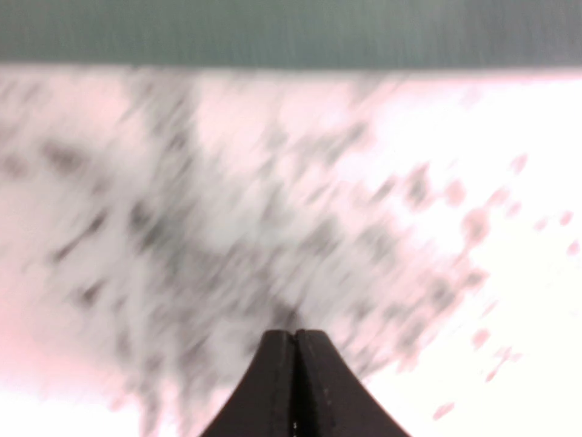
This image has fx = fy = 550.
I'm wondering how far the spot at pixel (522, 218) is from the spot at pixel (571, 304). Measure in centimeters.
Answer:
2.2 cm
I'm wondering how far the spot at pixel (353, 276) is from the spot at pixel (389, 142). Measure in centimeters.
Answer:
2.8 cm
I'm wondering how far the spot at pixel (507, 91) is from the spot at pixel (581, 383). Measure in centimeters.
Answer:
6.5 cm
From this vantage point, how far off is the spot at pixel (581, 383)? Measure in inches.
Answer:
4.7 in
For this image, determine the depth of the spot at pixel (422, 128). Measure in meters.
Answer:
0.106 m
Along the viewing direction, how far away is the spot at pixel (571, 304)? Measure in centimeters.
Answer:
11.5 cm
